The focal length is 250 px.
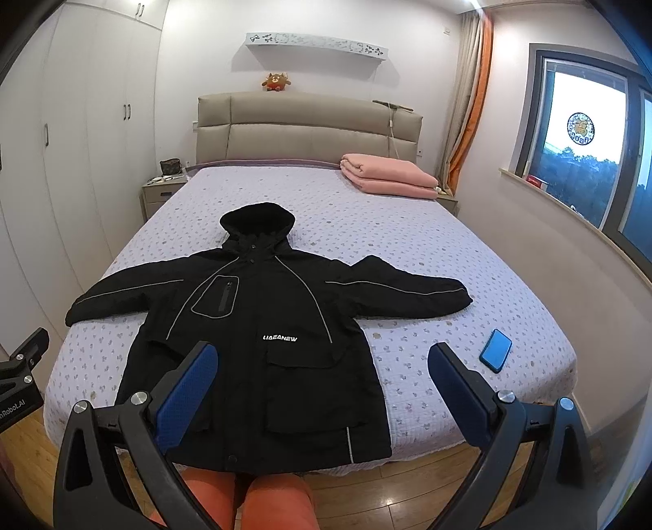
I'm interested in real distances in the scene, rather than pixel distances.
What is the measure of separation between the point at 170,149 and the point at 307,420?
257.2 centimetres

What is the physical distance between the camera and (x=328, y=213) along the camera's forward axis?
1.201 meters

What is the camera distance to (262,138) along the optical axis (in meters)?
1.778

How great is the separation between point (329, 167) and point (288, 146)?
1.268ft

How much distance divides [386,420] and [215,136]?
2195mm

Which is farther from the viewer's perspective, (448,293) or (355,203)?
(355,203)

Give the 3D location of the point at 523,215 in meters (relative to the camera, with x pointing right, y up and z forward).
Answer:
(1.555, 0.442, 1.444)

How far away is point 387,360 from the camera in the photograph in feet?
1.814

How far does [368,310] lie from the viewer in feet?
2.176

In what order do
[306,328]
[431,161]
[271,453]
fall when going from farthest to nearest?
[431,161] → [306,328] → [271,453]

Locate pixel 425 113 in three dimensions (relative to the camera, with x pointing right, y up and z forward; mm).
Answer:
(1003, 1594, 1974)

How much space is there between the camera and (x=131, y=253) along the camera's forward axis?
76.3 cm

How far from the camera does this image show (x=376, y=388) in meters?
0.474

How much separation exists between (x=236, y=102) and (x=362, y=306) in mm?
1953

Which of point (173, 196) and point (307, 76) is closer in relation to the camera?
point (173, 196)

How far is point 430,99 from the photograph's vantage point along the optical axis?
1.880 m

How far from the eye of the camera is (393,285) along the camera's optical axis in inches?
30.03

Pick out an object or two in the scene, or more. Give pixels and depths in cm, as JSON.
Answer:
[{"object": "blue phone", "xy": [496, 350], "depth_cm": 58.8}, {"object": "folded pink blanket", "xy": [387, 174], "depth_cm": 154.3}]
